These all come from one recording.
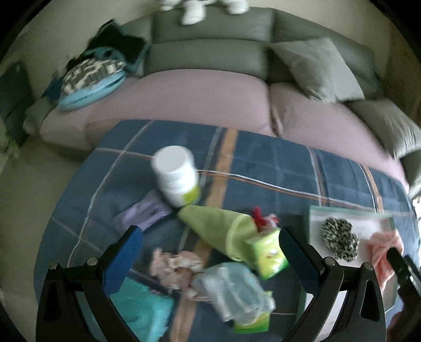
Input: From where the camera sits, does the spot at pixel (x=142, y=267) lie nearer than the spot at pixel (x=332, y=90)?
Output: Yep.
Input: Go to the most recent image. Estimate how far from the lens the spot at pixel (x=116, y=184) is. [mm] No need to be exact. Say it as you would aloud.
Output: Two hundred eighty-six millimetres.
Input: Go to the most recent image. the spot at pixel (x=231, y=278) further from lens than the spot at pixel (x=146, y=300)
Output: Yep.
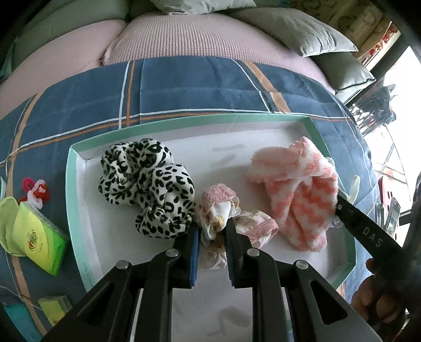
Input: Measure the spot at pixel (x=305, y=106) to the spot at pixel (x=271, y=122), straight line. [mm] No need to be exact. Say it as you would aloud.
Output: One hundred twenty-nine millimetres.
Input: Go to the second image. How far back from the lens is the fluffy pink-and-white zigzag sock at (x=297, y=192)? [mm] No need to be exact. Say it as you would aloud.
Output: One hundred thirty-four millimetres.
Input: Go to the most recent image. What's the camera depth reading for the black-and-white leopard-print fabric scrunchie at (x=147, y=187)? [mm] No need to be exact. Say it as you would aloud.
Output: One hundred eight millimetres.
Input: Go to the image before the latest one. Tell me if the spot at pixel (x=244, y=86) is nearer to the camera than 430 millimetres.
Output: Nope.
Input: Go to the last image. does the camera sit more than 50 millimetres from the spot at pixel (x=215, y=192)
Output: Yep.
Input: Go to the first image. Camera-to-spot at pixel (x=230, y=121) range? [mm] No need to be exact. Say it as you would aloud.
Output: Four hundred twenty-seven millimetres.
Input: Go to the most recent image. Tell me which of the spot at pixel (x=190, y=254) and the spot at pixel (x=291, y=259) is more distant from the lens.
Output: The spot at pixel (x=291, y=259).
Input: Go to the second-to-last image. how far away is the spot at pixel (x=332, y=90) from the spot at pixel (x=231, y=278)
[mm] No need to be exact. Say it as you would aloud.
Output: Seven hundred ninety-one millimetres.
